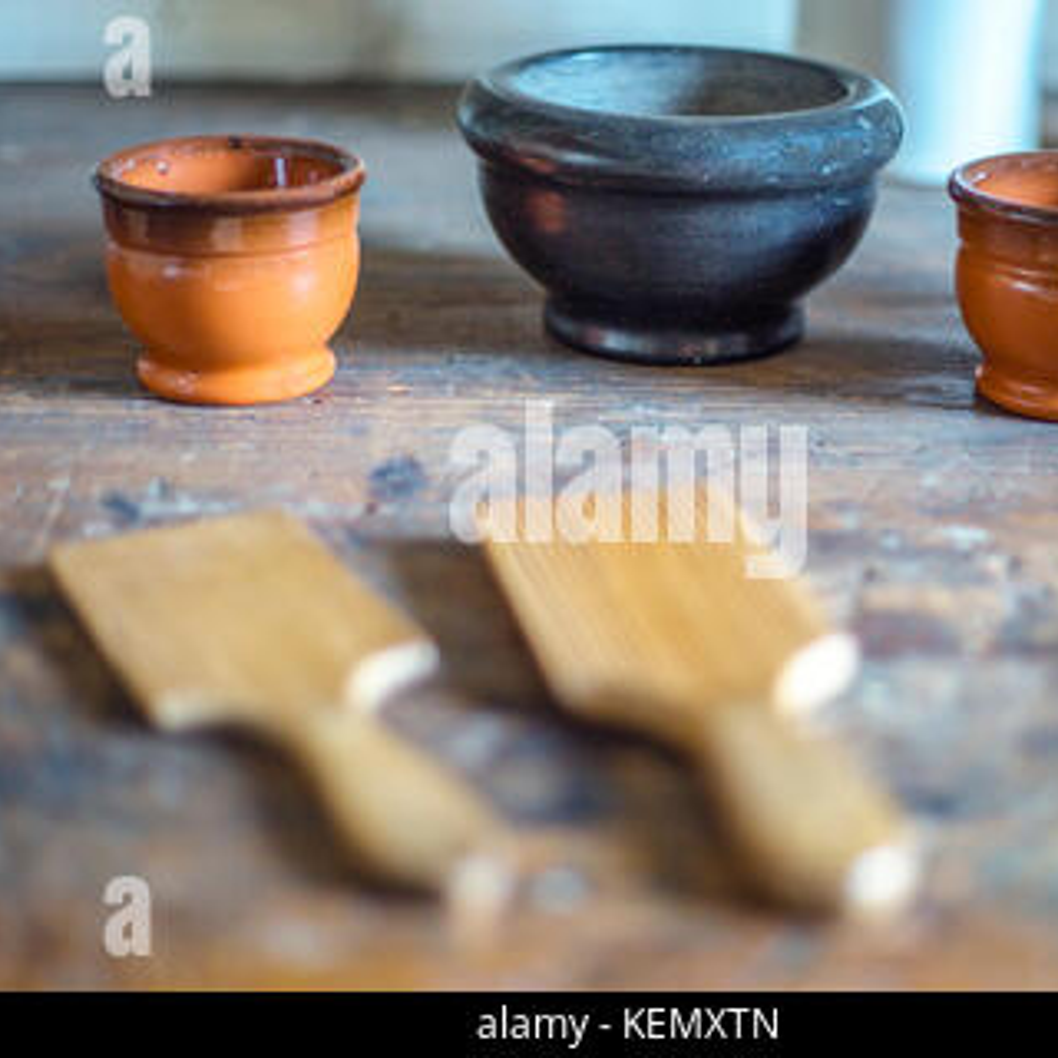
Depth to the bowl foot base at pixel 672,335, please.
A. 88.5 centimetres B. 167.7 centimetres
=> A. 88.5 centimetres
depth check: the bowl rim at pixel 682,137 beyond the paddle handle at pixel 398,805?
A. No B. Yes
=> B. Yes
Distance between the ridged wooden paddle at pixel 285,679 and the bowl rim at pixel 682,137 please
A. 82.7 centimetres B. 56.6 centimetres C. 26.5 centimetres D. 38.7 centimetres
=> C. 26.5 centimetres
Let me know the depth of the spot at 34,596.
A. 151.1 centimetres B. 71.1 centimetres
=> B. 71.1 centimetres
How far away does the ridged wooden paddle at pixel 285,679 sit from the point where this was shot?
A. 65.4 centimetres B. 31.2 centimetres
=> A. 65.4 centimetres
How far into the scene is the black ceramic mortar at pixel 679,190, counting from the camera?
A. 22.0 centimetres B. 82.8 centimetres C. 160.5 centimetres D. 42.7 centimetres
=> B. 82.8 centimetres
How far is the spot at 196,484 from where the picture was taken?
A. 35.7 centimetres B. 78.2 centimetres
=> B. 78.2 centimetres
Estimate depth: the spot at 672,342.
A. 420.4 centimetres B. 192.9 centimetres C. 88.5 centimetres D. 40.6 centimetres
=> C. 88.5 centimetres
